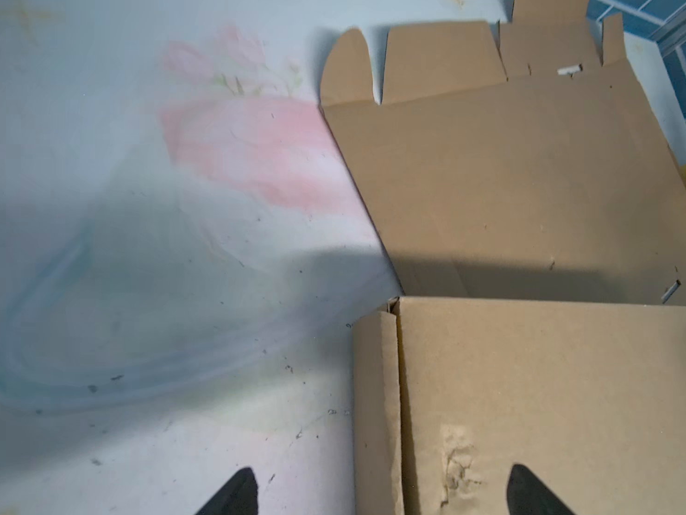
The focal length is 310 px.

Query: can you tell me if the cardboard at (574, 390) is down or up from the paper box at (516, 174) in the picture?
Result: down
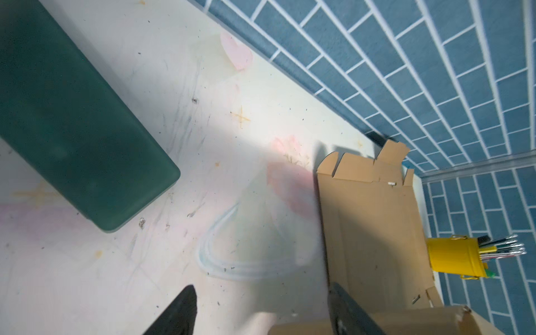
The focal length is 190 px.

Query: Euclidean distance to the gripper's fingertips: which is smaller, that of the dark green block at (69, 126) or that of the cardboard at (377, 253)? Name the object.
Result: the dark green block
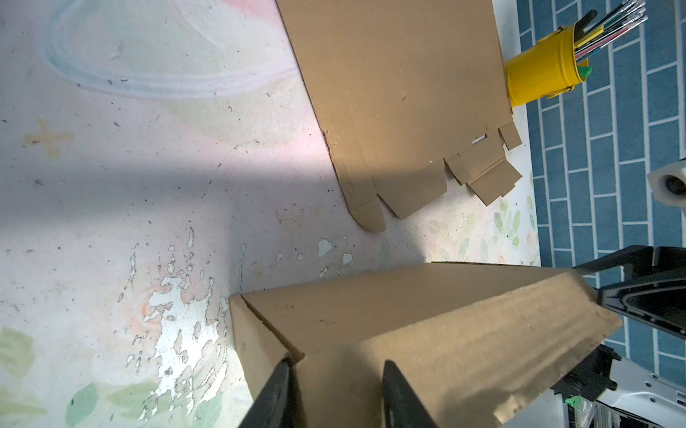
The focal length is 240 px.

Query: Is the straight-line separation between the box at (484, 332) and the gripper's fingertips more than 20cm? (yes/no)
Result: no
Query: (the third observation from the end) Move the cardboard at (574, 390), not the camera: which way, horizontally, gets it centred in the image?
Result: left
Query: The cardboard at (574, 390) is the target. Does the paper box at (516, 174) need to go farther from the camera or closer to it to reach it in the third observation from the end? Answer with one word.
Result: closer
